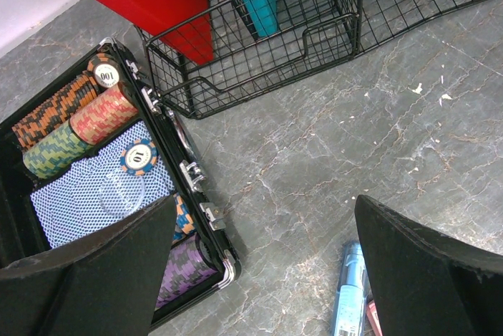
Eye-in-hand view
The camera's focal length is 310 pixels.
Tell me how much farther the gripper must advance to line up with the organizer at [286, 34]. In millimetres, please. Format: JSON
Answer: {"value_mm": 238}
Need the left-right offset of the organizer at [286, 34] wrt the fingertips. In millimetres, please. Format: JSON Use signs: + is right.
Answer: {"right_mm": 22}
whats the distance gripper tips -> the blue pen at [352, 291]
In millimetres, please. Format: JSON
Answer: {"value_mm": 156}
